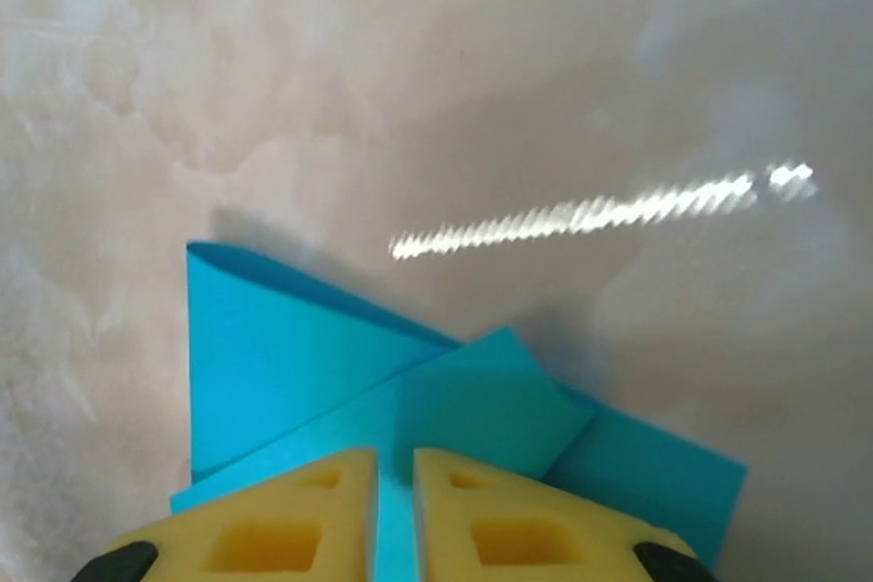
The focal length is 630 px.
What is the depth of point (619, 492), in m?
0.078
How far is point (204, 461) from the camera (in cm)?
13.0
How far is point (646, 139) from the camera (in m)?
0.070
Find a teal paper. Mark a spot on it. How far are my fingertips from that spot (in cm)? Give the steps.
Where the fingertips would meet: pixel (399, 476), depth ≈ 9.3 cm
Teal paper: pixel (287, 345), depth ≈ 10.7 cm
Forward = object depth - fingertip depth = 10.7 - 9.3 = 1.4 cm
Right of the fingertips ≈ -1.9 cm
Down from the fingertips ≈ -1.7 cm
Straight-line distance = √(forward² + right² + down²) = √(1.4² + (-1.9)² + (-1.7)²) = 2.9 cm
